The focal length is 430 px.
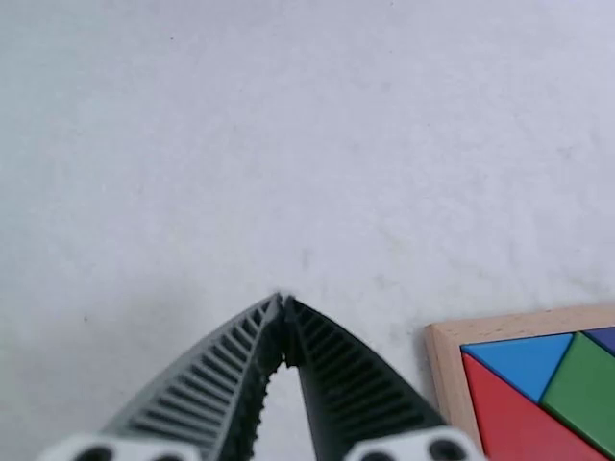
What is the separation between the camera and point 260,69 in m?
0.225

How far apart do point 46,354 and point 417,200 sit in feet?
0.546

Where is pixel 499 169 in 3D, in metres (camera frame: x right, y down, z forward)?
(0.093, -0.030, 0.211)

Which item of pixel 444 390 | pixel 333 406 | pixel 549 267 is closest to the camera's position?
pixel 333 406

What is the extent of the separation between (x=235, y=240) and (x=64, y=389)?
0.278ft

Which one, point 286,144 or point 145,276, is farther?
point 286,144

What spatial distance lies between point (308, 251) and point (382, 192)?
0.150 ft

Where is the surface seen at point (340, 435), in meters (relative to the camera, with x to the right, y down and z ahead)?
(0.006, 0.038, 0.081)

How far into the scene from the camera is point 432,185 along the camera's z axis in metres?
0.205

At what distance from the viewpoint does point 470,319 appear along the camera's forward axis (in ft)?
0.594

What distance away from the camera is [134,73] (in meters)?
0.219

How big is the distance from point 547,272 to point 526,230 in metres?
0.020

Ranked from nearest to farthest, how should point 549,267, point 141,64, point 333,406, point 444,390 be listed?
point 333,406, point 444,390, point 549,267, point 141,64

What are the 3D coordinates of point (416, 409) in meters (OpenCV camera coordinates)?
(0.021, 0.034, 0.083)

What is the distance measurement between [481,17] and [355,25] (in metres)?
0.075

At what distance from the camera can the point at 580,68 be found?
9.44 inches

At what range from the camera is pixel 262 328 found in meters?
0.109

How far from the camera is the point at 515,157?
8.44 inches

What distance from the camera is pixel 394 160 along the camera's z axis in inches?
8.24

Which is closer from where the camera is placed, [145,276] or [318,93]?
[145,276]

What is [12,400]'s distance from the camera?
15.9 centimetres

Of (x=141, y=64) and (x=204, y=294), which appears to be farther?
(x=141, y=64)

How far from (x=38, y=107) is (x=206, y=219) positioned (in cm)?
10.1
